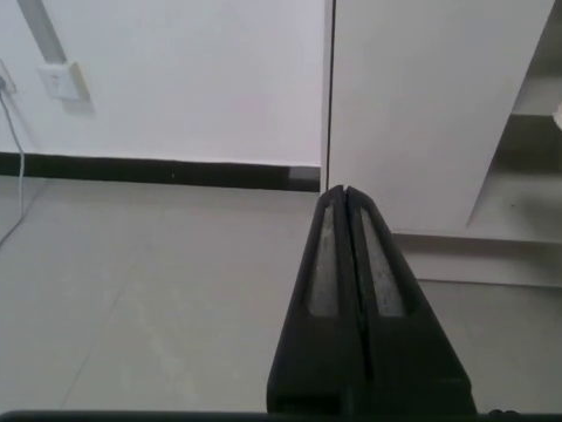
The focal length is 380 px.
### How far from the camera would you say the surface at (x=88, y=111) is in millimeters? No need to be exact.
About 955 mm.

### how far apart the surface at (x=64, y=36) and the surface at (x=88, y=111)
Give it in millimeters. No need to be exact.
About 172 mm.

### How far does the camera sit from the surface at (x=212, y=190) in millimeters? No need to be exact.
About 1012 mm.

### Would the surface at (x=450, y=104) be more than 300 mm from the camera in this shot?
Yes.

### camera-to-surface at (x=64, y=36) minus camera-to-surface at (x=484, y=120) in millimeters? No need to be exact.
About 308 mm.

### the depth at the surface at (x=138, y=229) in millimeters? No need to be exact.
About 941 mm.

### Compute the norm of the vector from the surface at (x=450, y=104) to the surface at (x=138, y=229). Give it in millimeters. No need to be exact.
About 742 mm.

